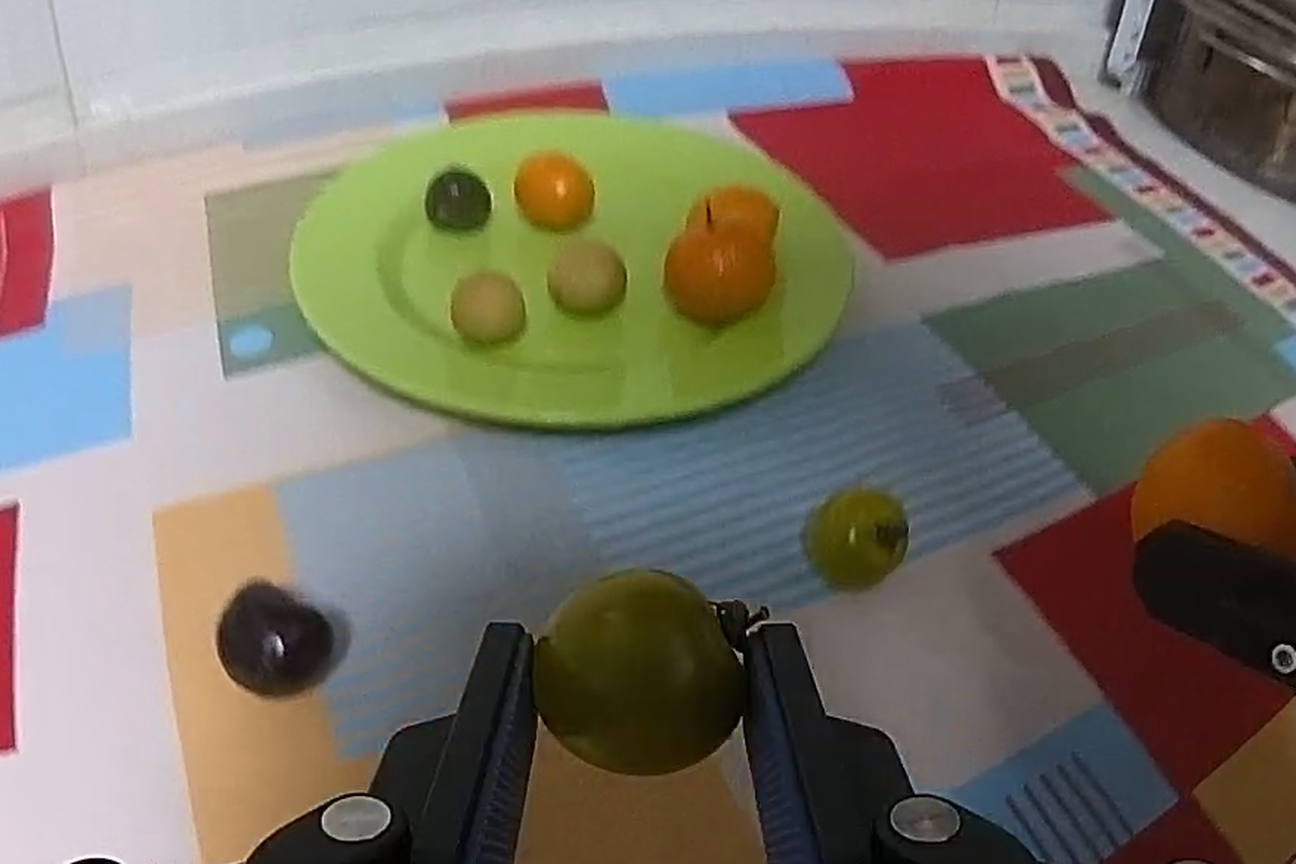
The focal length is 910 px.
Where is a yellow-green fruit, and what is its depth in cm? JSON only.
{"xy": [636, 666], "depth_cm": 10.7}
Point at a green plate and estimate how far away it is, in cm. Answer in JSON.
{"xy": [373, 273], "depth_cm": 33.1}
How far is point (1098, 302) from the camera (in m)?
0.38
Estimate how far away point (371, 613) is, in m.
0.24
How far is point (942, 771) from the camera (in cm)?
21.2
